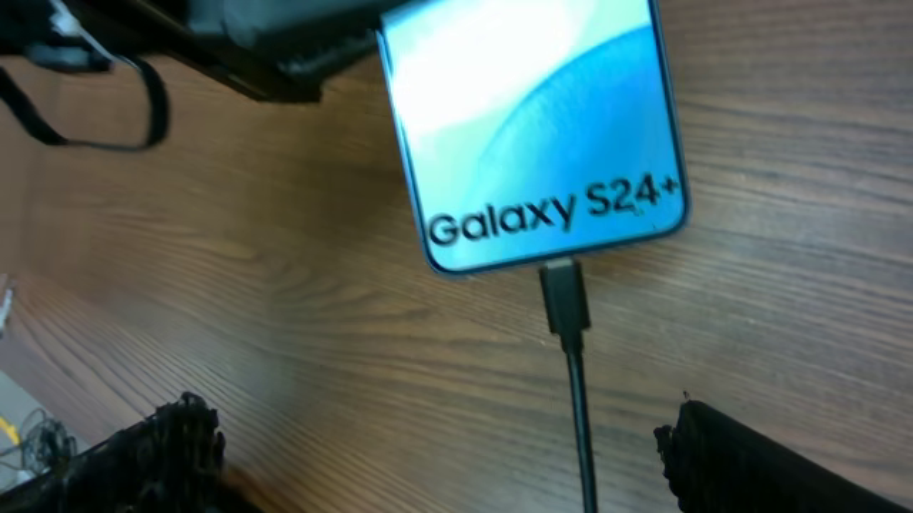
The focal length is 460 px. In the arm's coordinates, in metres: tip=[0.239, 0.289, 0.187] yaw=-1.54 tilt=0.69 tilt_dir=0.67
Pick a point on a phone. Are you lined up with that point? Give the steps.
Phone: pixel (531, 84)
Where the gripper would land if lowered vertically: (601, 346)
Offset right in the picture ≈ 0.009 m (as if seen from straight overhead; perspective puts the point's pixel left of the landing spot)
Offset up in the picture ≈ 0.084 m
Picture right, in the arm's axes = (cos(yaw), sin(yaw)) = (cos(-1.54), sin(-1.54)) = (0.031, -1.000)
Picture up, in the arm's axes = (-sin(yaw), cos(yaw)) = (1.000, 0.031)
Move = offset right * picture right + offset up * picture up = 0.009 * (0.031, -1.000) + 0.084 * (1.000, 0.031) = (0.084, -0.006) m
New position = tip + move = (0.239, 0.289) + (0.084, -0.006) = (0.323, 0.283) m
Distance to move = sqrt(0.084^2 + (-0.006)^2) = 0.084 m
Lined up (within 0.02 m)? 0.084 >= 0.02, so no
